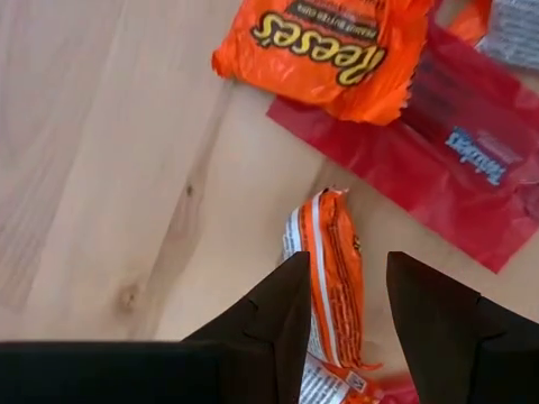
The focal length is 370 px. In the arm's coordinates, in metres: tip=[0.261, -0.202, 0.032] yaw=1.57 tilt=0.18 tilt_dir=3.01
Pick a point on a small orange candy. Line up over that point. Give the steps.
Small orange candy: pixel (328, 242)
Where the gripper would land: (340, 245)
Gap right in the image ≈ -0.004 m
Gap up in the image ≈ 0.002 m
Image right, in the arm's axes = (cos(yaw), sin(yaw)) = (cos(1.57), sin(1.57)) = (0.001, 1.000)
Image up, in the arm's axes = (-sin(yaw), cos(yaw)) = (-1.000, 0.001)
Move = gap right · image right + gap up · image up = -0.004 · (0.001, 1.000) + 0.002 · (-1.000, 0.001) = (-0.002, -0.004) m
Goal = tip + move = (0.261, -0.202) + (-0.002, -0.004) = (0.259, -0.206) m
Length of the move = √((-0.002)² + (-0.004)²) = 0.004 m
Lined up before moving (within 0.02 m)? 0.004 < 0.02, so yes
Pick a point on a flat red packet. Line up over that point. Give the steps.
Flat red packet: pixel (469, 157)
Where the gripper would land: (340, 245)
Gap right in the image ≈ 0.048 m
Gap up in the image ≈ 0.032 m
Image right, in the arm's axes = (cos(yaw), sin(yaw)) = (cos(1.57), sin(1.57)) = (0.001, 1.000)
Image up, in the arm's axes = (-sin(yaw), cos(yaw)) = (-1.000, 0.001)
Move = gap right · image right + gap up · image up = 0.048 · (0.001, 1.000) + 0.032 · (-1.000, 0.001) = (-0.032, 0.048) m
Goal = tip + move = (0.261, -0.202) + (-0.032, 0.048) = (0.229, -0.154) m
Length of the move = √((-0.032)² + 0.048²) = 0.058 m
Lined up before moving (within 0.02 m)? 0.058 ≥ 0.02, so no
